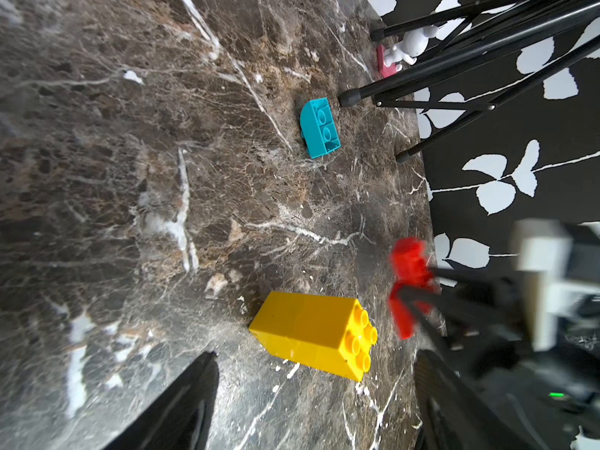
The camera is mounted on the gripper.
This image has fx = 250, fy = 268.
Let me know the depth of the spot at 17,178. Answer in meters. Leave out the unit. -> 0.107
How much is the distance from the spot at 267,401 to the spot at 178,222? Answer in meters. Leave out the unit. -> 0.137
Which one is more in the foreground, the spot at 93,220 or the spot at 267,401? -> spot at 93,220
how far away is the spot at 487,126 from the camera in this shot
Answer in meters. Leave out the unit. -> 0.602
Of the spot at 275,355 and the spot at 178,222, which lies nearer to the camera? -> spot at 178,222
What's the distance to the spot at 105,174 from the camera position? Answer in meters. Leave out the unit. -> 0.129
